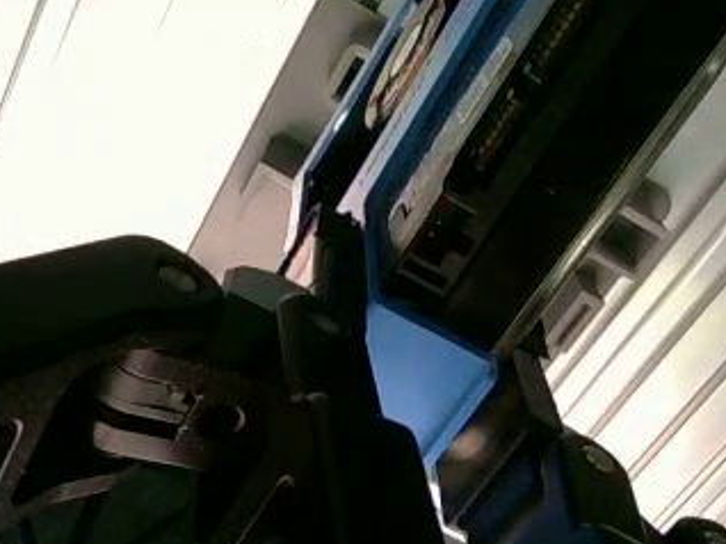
Input: In this image, which is closer: the point at (519, 314) or the point at (26, 273)? Tell me briefly.
Output: The point at (26, 273), I think.
Input: By what amount is the point at (275, 78) deeper than the point at (512, 501)? I need it in centimetres. Answer in a sentence.
Output: It's 33.6 centimeters farther away.
Input: Estimate the camera's range to the point at (455, 179). I need it in centimetres. Tell me briefly.
Output: Around 13.8 centimeters.
Input: Between the point at (26, 273) and the point at (455, 179), what's the distance? I need it in centimetres. Tell me briefly.
Output: Estimated: 6.6 centimeters.
